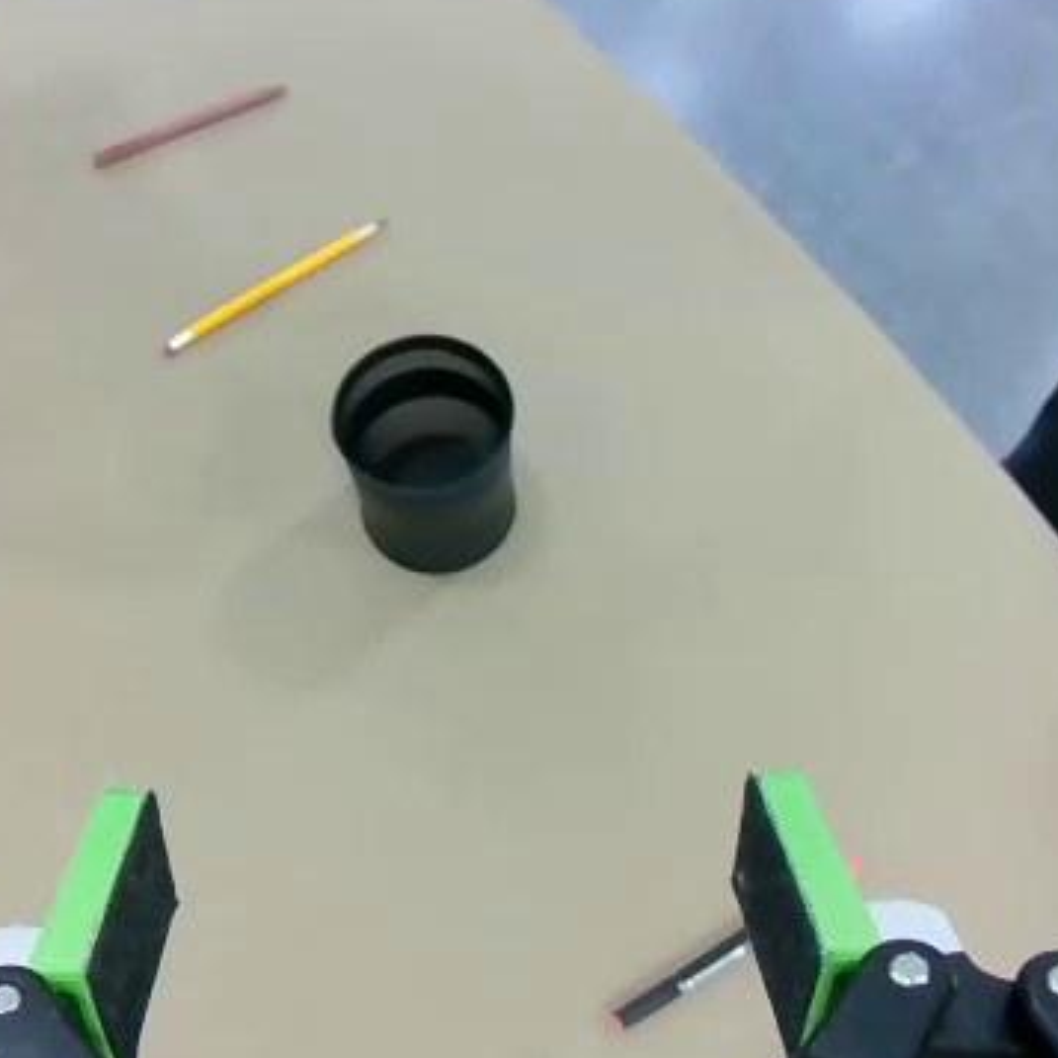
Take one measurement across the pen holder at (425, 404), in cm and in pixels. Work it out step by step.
Physical span ≈ 11.9 cm
Edge pixels: (420, 336), (427, 573)
Span in pixels = sqrt((427 - 420)^2 + (573 - 336)^2) = 237 px
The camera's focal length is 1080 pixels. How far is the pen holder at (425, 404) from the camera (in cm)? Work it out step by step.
Distance = focal length * physical span / span in pixels = 1080 * 11.9 / 237 = 54.2 cm
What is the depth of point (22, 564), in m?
0.576
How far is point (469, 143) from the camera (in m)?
0.679
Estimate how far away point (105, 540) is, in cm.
57.8
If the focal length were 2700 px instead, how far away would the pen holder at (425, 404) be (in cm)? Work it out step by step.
Distance = focal length * physical span / span in pixels = 2700 * 11.9 / 237 = 135.6 cm
